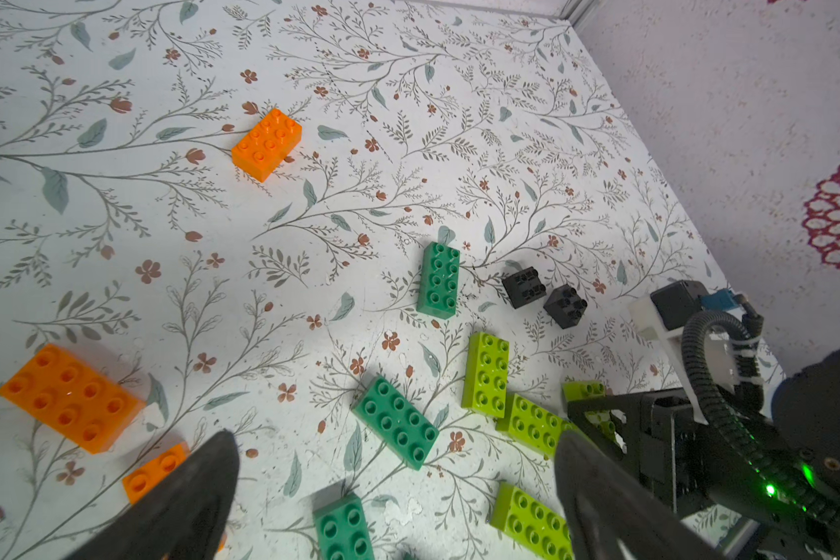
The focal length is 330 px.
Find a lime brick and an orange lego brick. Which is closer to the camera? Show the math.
Lime brick: at (489, 352), depth ≈ 30.4 cm
Orange lego brick: at (58, 389), depth ≈ 20.0 cm
Comparison: 20.0 < 30.4
Answer: orange lego brick
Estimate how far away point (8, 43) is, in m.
0.284
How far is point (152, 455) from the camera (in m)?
0.217
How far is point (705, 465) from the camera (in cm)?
22.4
